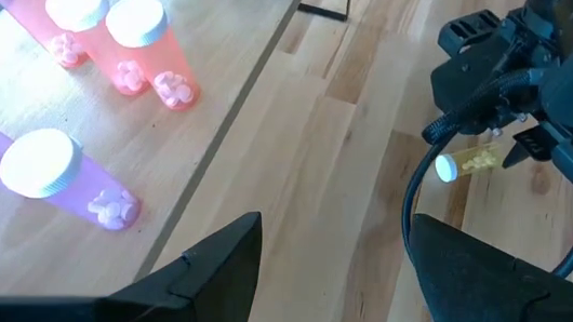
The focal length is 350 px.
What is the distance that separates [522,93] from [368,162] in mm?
156

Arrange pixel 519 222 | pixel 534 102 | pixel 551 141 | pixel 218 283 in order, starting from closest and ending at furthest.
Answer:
pixel 218 283 < pixel 534 102 < pixel 551 141 < pixel 519 222

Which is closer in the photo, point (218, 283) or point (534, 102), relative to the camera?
point (218, 283)

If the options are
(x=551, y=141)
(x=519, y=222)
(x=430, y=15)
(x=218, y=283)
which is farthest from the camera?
(x=430, y=15)

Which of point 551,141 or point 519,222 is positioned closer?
point 551,141

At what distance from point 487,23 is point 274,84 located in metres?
0.221

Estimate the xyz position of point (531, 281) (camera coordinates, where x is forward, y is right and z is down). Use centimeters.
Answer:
(6.1, 4.6, 2.3)

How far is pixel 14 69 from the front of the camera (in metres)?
0.242

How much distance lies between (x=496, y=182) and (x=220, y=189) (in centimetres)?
27.0

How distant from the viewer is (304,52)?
1.372 feet

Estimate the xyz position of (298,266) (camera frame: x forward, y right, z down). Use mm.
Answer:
(307, 11, 93)

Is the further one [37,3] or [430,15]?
[430,15]

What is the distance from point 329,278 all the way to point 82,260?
191mm

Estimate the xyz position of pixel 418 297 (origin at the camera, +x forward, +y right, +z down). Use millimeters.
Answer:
(287, 113, 116)

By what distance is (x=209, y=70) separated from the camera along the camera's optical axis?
0.745 ft

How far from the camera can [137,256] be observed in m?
0.177

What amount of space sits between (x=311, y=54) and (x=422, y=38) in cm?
13.5

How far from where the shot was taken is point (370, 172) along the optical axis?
1.121 feet

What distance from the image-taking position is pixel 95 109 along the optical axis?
8.71 inches

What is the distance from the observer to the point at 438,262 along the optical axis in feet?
0.280

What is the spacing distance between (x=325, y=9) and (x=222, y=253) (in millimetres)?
434

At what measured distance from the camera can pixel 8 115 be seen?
0.225 metres

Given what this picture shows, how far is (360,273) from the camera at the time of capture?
30.0 centimetres
